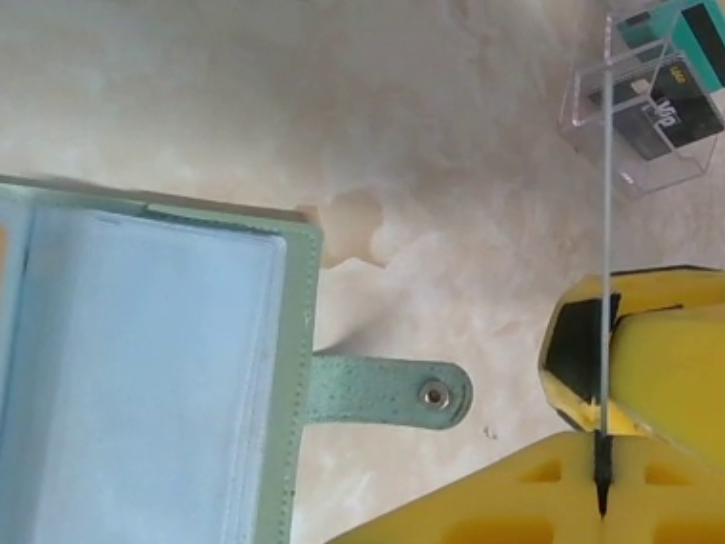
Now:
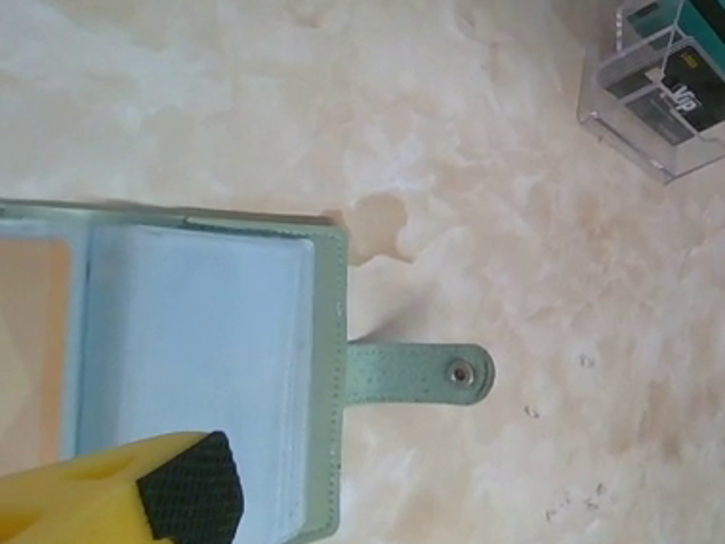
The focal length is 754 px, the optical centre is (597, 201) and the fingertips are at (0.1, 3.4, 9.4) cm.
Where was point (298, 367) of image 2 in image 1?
[258, 380]
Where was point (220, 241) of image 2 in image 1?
[183, 233]
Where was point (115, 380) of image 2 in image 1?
[47, 389]
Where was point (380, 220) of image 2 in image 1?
[356, 219]
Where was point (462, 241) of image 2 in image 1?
[436, 247]
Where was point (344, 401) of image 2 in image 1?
[303, 420]
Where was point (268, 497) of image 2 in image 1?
[212, 529]
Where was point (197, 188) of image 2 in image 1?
[160, 170]
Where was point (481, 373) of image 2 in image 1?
[458, 395]
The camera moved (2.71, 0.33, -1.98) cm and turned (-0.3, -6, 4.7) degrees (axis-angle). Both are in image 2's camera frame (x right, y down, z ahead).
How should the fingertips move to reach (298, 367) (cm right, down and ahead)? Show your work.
Match in image 1: (258, 380)
Lens distortion: small
Without the rotation = (258, 380) rotated by (0.3, 6, -4.7) degrees = (364, 392)
Shift in x = 364 - 298 = 66 px
Pixels from centre = 364 - 597 = -233 px
Depth = (focal length × move right - pixels from centre × move ahead) / shift = (754 × 2.71 - (-233) × (-1.98)) / 66 = (2043.34 - 461.34) / 66 = 1582 / 66 = 24.0 cm
Right of the camera = (x - centre x) × depth / focal length = (298 - 597) × 24.0 / 754 = -9.5 cm
Down from the camera = (y - centre y) × depth / focal length = (367 - 201) × 24.0 / 754 = 5.3 cm
Offset = (right, down, depth) - fingertips = (-9.5, 5.3, 24.0) - (0.1, 3.4, 9.4) = (-9.6, 1.9, 14.6) cm
Would closing now pinch that exact spot? no
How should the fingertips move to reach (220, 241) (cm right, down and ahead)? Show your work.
Match in image 1: (183, 233)
Lens distortion: small
Without the rotation = (183, 233) rotated by (0.3, 6, -4.7) degrees = (284, 257)
Shift in x = 284 - 220 = 64 px
Pixels from centre = 284 - 597 = -313 px
Depth = (focal length × move right - pixels from centre × move ahead) / shift = (754 × 2.71 - (-313) × (-1.98)) / 64 = (2043.34 - 619.74) / 64 = 1423.6 / 64 = 22.2 cm
Right of the camera = (x - centre x) × depth / focal length = (220 - 597) × 22.2 / 754 = -11.1 cm
Down from the camera = (y - centre y) × depth / focal length = (241 - 201) × 22.2 / 754 = 1.2 cm
Offset = (right, down, depth) - fingertips = (-11.1, 1.2, 22.2) - (0.1, 3.4, 9.4) = (-11.2, -2.2, 12.8) cm
Would closing now pinch that exact spot? no
